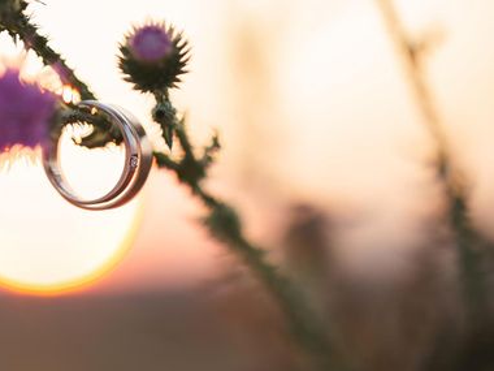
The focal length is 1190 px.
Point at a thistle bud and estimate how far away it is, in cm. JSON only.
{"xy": [154, 57], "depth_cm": 25.2}
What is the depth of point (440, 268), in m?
0.334
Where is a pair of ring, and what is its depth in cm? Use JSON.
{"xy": [129, 171], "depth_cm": 23.5}
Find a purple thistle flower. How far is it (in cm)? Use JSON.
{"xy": [3, 113], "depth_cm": 22.5}
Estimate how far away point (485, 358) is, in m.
0.317
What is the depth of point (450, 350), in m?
0.319
